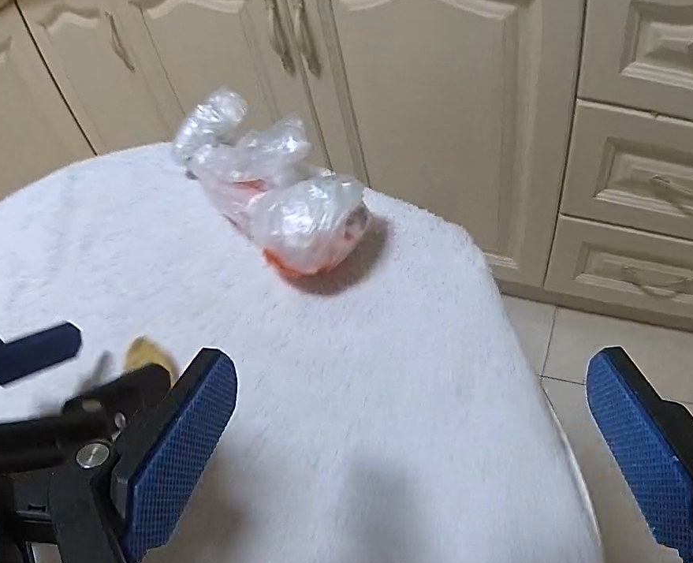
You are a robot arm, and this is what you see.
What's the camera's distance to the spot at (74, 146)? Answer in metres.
1.151 m from the camera.
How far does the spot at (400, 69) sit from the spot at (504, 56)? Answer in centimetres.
Approximately 14.8 cm.
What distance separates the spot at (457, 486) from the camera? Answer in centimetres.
15.2 cm from the camera.
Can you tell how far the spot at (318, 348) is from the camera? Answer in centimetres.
It's roughly 19.7 cm from the lens.
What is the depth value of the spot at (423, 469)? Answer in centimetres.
The depth is 15.9 cm.
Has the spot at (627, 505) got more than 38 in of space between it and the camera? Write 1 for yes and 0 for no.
0
